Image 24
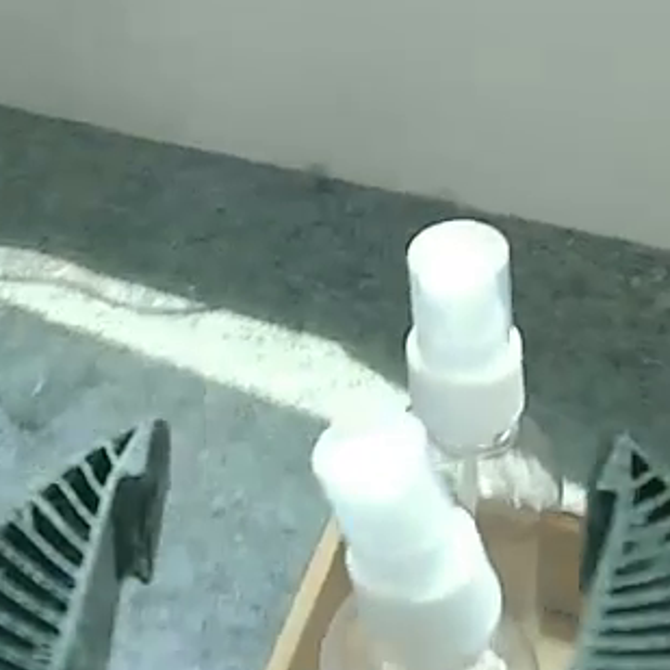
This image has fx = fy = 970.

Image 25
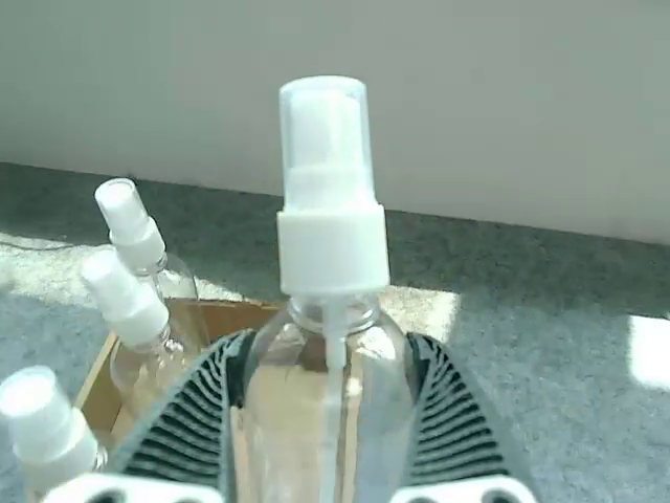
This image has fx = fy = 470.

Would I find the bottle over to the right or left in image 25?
left

